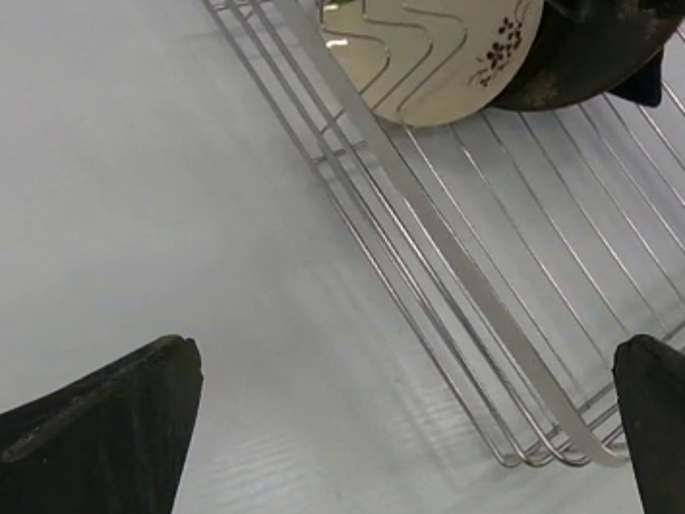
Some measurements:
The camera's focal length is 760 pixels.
How far is pixel (409, 118) from where the picture was taken? Measure in millimeters. 446 millimeters
What's the distance from my viewpoint to pixel (347, 331)? Measure in millimeters. 403 millimeters
Which is at a greater distance from the camera, pixel (424, 87) or pixel (571, 142)? pixel (571, 142)
How far is pixel (384, 263) from where the picture was taken? Measure in millimeters. 428 millimeters
Give an estimate of the distance between pixel (424, 87) and pixel (347, 331). Measure in millimeters. 148 millimeters
